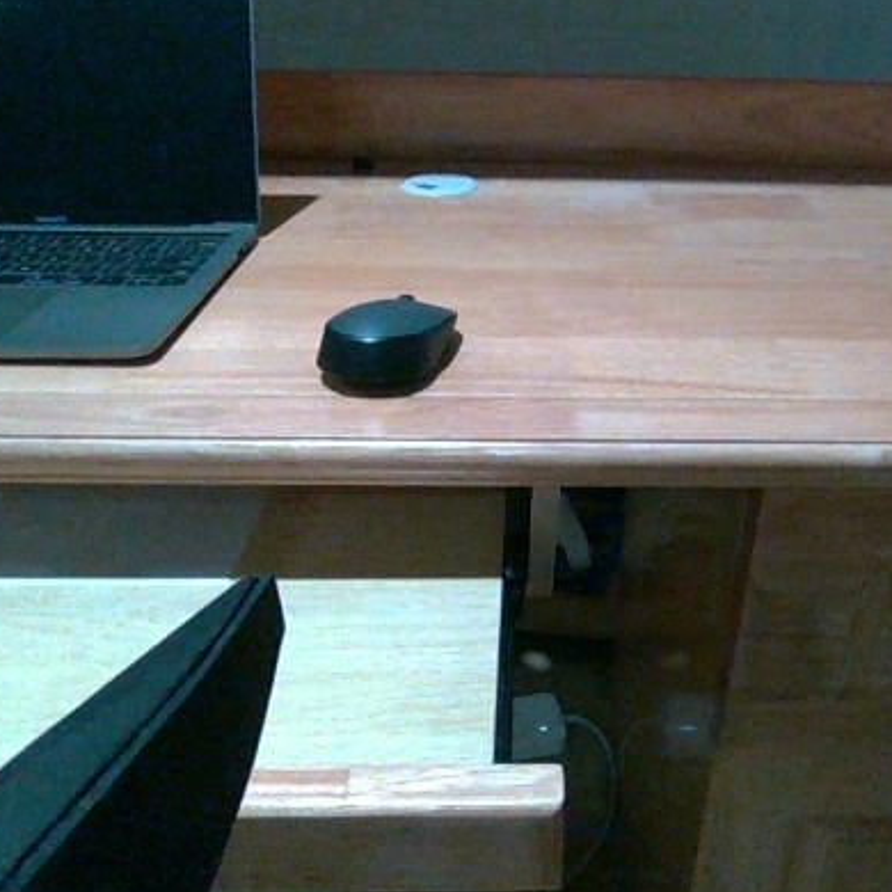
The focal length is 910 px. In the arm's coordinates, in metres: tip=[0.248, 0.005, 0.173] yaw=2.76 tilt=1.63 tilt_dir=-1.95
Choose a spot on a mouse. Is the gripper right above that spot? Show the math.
Mouse: pixel (385, 348)
Spot straight below the gripper: below the image
Offset right in the image: about -0.092 m
Offset up in the image: about 0.324 m
Image right, in the arm's axes = (cos(yaw), sin(yaw)) = (cos(2.76), sin(2.76)) = (-0.928, 0.372)
Image up, in the arm's axes = (-sin(yaw), cos(yaw)) = (-0.372, -0.928)
Move = offset right * image right + offset up * image up = -0.092 * (-0.928, 0.372) + 0.324 * (-0.372, -0.928) = (-0.035, -0.335) m
Goal = tip + move = (0.248, 0.005) + (-0.035, -0.335) = (0.213, -0.330) m
Length of the move = sqrt((-0.035)^2 + (-0.335)^2) = 0.337 m
Lined up (within 0.02 m)? 0.337 >= 0.02, so no
